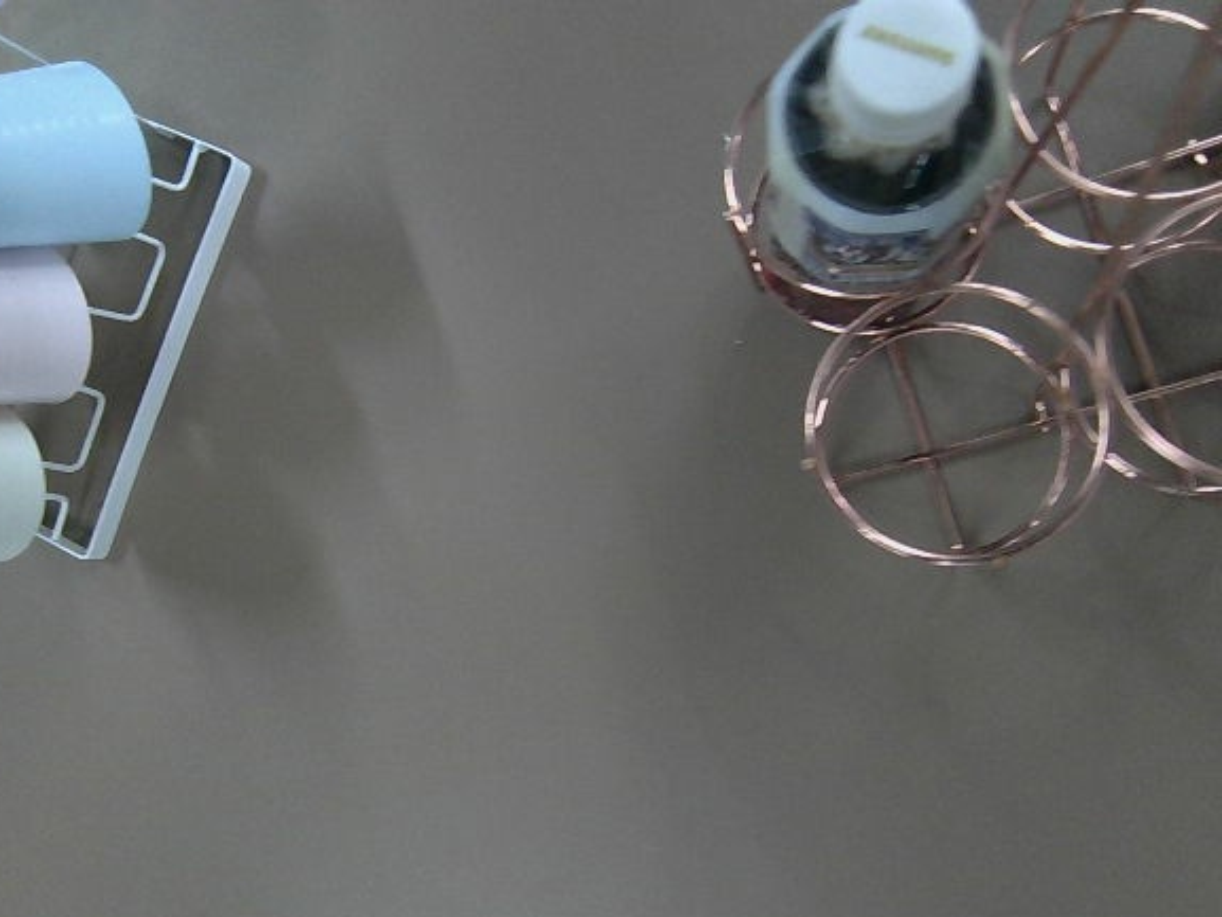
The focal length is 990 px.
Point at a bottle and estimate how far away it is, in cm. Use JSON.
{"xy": [890, 136], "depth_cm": 21.9}
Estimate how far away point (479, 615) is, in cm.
46.4
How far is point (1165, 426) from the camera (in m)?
0.382
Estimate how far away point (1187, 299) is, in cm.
38.1
